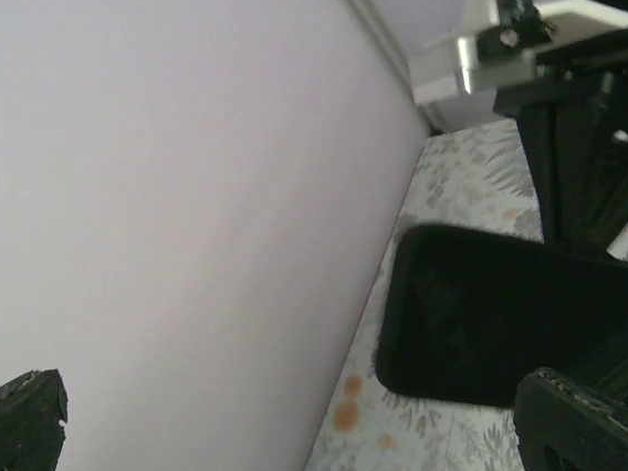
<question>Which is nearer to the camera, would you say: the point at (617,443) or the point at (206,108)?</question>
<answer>the point at (617,443)</answer>
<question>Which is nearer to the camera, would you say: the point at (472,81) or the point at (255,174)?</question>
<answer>the point at (472,81)</answer>
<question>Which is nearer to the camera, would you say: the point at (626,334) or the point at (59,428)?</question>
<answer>the point at (59,428)</answer>
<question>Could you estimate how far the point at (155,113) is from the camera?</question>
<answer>around 48.0 centimetres</answer>
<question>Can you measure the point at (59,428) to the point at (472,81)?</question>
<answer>around 18.7 centimetres</answer>
